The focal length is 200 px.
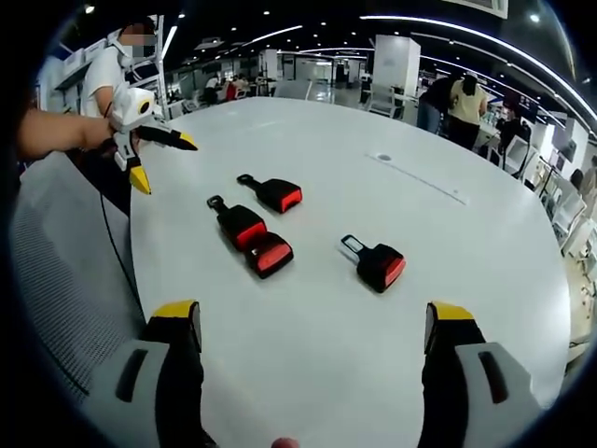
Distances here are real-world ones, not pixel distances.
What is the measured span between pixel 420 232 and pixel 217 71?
6847mm

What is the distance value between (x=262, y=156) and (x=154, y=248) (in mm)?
359

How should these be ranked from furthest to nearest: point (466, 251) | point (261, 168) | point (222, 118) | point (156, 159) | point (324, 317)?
point (222, 118) → point (156, 159) → point (261, 168) → point (466, 251) → point (324, 317)

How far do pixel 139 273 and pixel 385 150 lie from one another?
69.9 centimetres

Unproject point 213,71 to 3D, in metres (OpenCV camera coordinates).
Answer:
(-2.834, -4.646, 4.264)

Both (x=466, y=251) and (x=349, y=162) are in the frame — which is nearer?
(x=466, y=251)

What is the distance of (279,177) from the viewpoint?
41.7 centimetres

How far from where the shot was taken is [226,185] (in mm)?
399

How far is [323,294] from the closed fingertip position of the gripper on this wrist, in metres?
0.10

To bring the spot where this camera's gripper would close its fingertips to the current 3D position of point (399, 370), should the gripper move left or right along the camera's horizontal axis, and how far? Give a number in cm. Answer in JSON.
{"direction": "right", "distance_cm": 9.3}

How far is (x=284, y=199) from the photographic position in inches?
12.45

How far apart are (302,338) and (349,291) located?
78mm

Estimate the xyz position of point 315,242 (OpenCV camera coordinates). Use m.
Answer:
(0.015, 0.028, 0.280)

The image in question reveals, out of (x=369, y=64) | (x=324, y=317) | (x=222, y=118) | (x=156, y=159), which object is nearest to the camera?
(x=324, y=317)

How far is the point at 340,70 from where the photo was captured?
4494 millimetres

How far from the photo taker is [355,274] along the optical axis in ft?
0.78

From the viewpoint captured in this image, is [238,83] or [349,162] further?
[238,83]

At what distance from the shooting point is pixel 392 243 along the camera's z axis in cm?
27.7

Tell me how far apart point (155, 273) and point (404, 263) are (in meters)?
0.35

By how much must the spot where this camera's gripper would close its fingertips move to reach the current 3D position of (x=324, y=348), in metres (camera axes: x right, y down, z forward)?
(0.015, 0.065, 0.044)

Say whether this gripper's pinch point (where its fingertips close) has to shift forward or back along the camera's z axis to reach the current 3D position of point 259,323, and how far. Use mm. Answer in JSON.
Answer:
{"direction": "forward", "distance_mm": 64}

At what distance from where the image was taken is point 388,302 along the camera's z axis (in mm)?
206

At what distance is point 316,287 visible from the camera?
0.740ft

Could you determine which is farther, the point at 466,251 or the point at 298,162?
the point at 298,162

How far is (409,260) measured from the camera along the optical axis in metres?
0.25

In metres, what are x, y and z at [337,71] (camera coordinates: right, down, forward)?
(0.936, -4.431, 4.518)

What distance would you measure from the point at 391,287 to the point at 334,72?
6275 millimetres
